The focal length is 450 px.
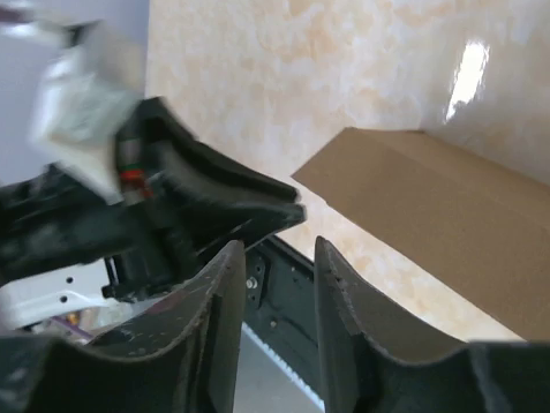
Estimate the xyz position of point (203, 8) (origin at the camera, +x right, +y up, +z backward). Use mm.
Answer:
(-88, 244, -549)

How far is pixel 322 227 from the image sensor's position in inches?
17.59

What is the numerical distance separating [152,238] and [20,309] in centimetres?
29.6

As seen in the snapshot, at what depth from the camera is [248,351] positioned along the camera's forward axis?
576 mm

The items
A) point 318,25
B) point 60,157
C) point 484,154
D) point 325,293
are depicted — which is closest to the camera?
point 325,293

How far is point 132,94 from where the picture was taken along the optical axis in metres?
0.204

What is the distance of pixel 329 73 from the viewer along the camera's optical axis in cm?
40.6

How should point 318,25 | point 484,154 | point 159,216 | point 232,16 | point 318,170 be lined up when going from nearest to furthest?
point 159,216 → point 318,170 → point 484,154 → point 318,25 → point 232,16

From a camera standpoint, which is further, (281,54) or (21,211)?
(281,54)

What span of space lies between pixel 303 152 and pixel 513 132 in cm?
20.6

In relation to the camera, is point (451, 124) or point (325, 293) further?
point (451, 124)

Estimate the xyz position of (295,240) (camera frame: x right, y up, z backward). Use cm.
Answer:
(2.2, -3.6, -48.1)

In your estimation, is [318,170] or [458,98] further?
[458,98]

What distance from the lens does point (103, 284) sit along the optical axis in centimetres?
47.1

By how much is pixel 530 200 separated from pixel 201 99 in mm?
436

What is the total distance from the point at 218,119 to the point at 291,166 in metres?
0.142

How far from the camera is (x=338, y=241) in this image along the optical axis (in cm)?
43.3

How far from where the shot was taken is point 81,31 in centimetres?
19.6

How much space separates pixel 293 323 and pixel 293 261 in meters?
0.068

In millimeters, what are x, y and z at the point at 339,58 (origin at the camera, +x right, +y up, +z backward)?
(58, 132, -395)

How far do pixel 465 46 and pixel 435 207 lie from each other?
0.140m

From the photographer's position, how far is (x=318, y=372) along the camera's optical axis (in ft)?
1.552

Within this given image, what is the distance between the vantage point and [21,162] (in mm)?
697
